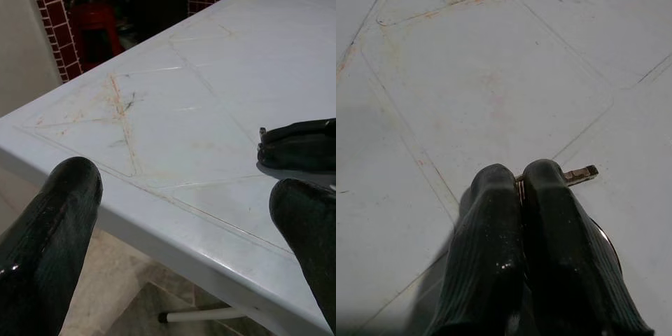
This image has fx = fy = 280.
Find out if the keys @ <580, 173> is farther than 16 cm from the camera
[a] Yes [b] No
[b] No
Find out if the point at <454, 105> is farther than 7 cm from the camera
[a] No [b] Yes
[b] Yes
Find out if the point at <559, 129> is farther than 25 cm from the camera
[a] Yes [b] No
[b] No
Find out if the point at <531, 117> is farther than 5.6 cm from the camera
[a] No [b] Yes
[b] Yes
